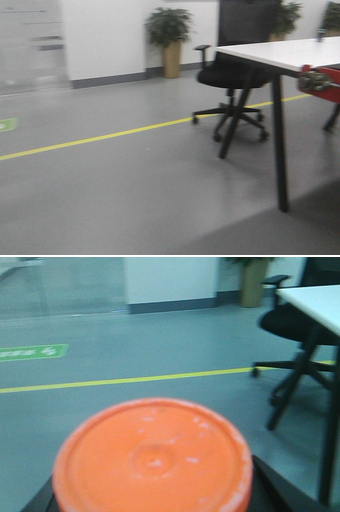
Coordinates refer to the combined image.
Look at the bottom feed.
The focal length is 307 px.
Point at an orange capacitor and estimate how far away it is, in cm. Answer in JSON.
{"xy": [152, 469], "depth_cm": 7.6}
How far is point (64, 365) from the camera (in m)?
2.410
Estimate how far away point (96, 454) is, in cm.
8.0
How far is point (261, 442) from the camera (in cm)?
157.1
